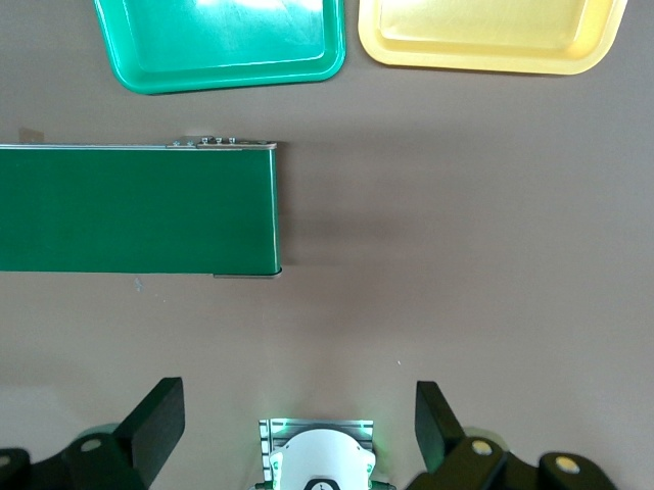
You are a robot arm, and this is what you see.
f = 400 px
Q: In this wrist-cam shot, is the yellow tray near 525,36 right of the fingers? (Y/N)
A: Y
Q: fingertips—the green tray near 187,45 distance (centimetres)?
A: 41.7 cm
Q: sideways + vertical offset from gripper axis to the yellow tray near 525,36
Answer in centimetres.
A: right: 22.7 cm, then up: 25.6 cm
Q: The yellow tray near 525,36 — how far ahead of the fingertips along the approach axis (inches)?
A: 11.4 in
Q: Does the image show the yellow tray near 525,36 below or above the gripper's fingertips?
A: above
